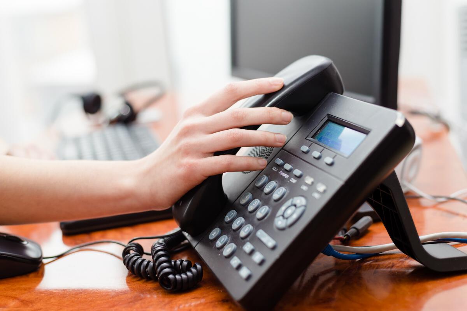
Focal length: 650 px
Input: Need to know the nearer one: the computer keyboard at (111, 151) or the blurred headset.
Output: The computer keyboard is closest.
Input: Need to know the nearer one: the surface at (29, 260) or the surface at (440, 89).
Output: The surface at (29, 260) is closest.
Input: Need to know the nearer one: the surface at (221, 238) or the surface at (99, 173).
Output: The surface at (221, 238) is closest.
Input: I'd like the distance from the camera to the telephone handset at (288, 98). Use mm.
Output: That's 600 millimeters.
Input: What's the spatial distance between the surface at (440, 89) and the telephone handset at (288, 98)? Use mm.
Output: 974 millimeters
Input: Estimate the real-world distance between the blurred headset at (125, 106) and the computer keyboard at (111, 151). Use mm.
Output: Roughly 274 millimeters.
